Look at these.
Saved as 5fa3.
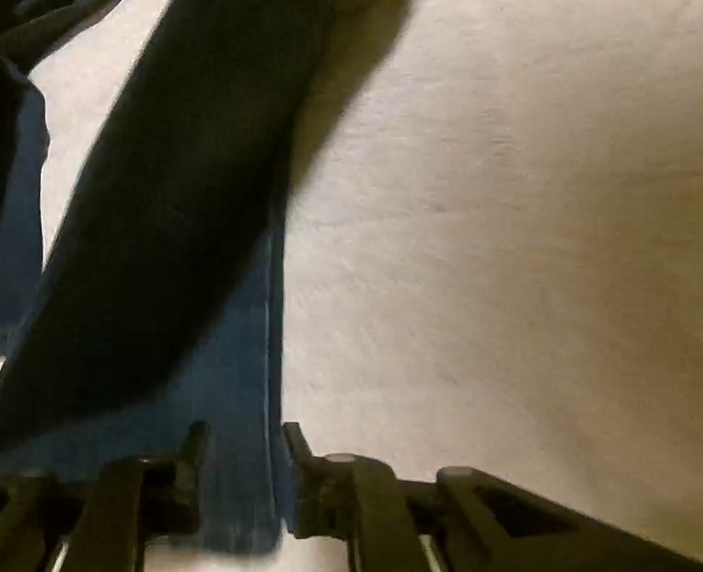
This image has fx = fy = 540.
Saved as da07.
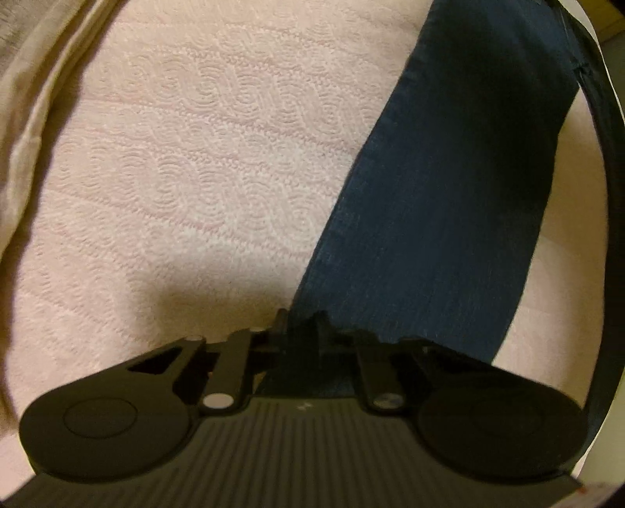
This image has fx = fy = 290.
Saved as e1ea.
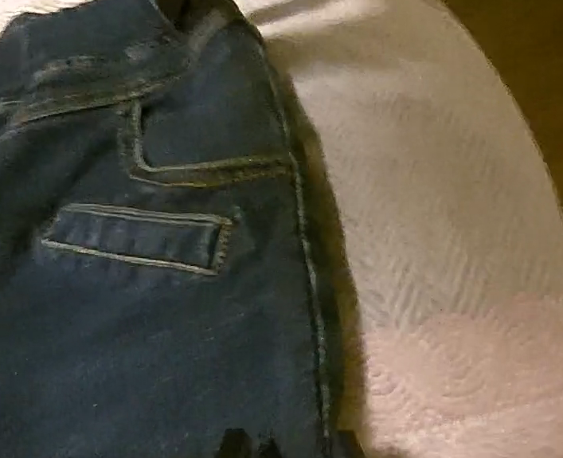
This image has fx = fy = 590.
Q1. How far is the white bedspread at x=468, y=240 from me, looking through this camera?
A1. about 197 millimetres

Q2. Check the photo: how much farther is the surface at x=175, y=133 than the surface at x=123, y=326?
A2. about 42 millimetres

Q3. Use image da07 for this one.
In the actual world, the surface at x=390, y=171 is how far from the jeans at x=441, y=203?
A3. about 36 millimetres

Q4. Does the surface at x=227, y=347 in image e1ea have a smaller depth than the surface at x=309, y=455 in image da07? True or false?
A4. false

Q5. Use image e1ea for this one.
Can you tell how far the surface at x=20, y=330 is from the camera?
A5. about 212 millimetres

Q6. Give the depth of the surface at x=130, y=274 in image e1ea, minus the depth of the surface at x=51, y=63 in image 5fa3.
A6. -180 millimetres

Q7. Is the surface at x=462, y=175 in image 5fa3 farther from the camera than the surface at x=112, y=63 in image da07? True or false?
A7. true

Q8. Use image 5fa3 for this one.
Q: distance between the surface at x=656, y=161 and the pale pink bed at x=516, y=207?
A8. about 68 millimetres

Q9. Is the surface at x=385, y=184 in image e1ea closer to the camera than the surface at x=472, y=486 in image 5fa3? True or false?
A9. false

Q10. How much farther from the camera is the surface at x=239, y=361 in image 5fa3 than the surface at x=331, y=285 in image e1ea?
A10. 30 millimetres

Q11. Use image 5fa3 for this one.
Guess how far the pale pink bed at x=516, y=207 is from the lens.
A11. about 216 millimetres

